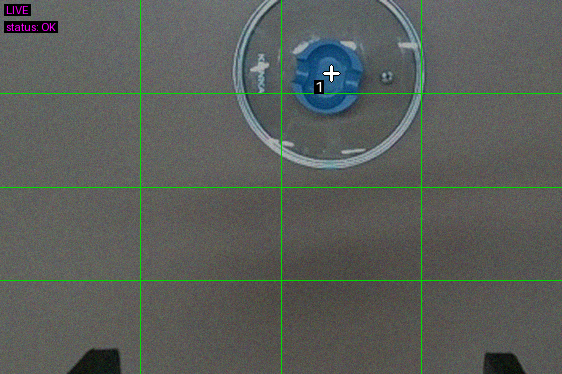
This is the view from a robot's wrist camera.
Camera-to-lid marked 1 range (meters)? roughly 0.509 m
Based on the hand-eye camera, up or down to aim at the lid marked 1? up
